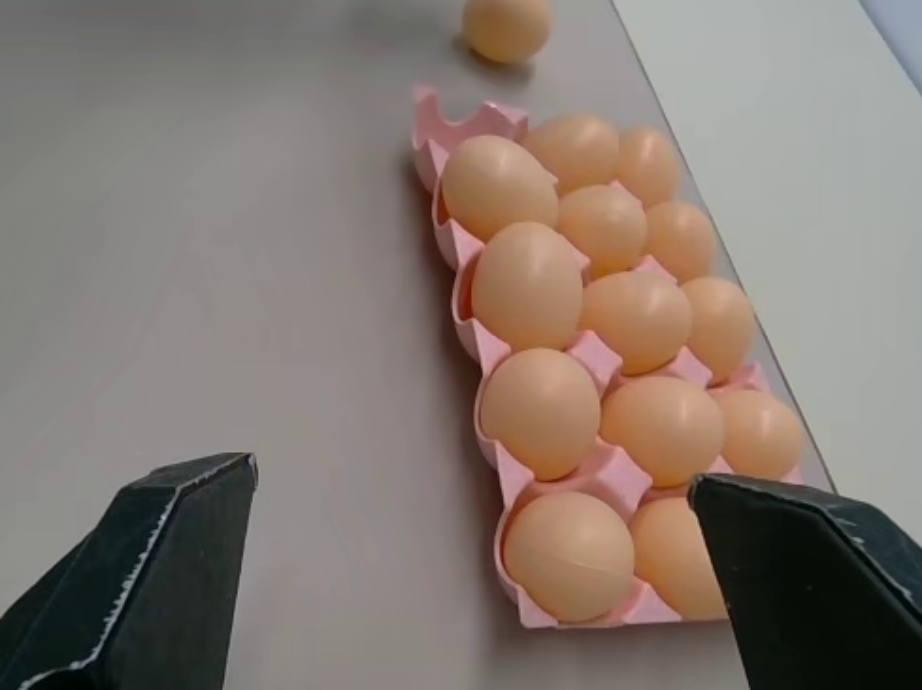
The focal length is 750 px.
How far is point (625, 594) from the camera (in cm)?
21.9
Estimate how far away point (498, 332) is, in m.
0.251
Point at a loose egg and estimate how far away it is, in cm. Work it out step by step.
Location: (504, 25)
Opposite edges: (462, 28), (551, 28)
Size in the image = 551 - 462 = 89 px
Actual size: about 4.7 cm
Distance from the camera = focal length * actual size / size in the image = 750 * 4.7 / 89 = 39.6 cm
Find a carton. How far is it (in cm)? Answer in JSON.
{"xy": [445, 129], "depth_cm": 32.0}
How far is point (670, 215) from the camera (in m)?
0.310
